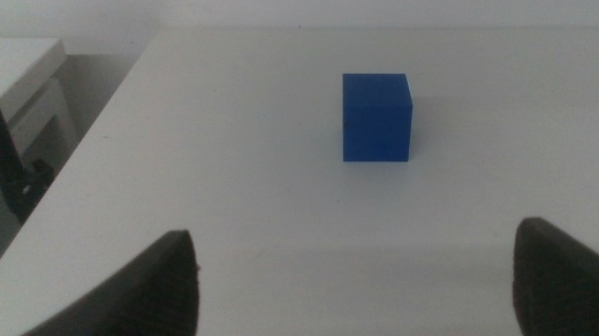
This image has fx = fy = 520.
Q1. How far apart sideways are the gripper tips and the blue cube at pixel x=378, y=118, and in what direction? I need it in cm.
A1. The lateral shift required before the jaws line up with the blue cube at pixel x=378, y=118 is 2.2 cm to the right.

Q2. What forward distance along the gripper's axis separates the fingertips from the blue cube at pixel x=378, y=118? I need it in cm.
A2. In the gripper's forward direction, the gap from the tips to the blue cube at pixel x=378, y=118 measures 24.9 cm.

